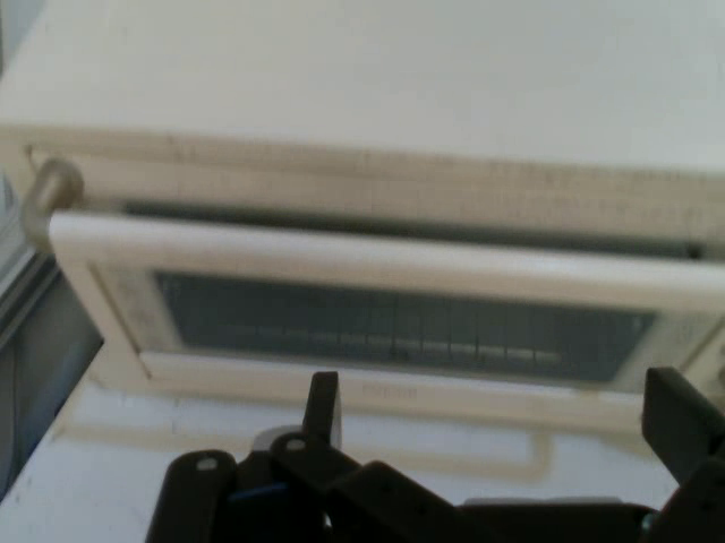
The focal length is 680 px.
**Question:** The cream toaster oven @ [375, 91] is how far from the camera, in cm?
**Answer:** 36.3

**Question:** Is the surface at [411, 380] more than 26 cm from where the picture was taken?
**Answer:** yep

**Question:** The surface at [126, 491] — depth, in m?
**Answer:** 0.547

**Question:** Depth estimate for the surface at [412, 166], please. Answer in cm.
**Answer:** 34.7

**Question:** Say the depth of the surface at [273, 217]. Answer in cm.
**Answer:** 38.3

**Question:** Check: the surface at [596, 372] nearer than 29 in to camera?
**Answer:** yep

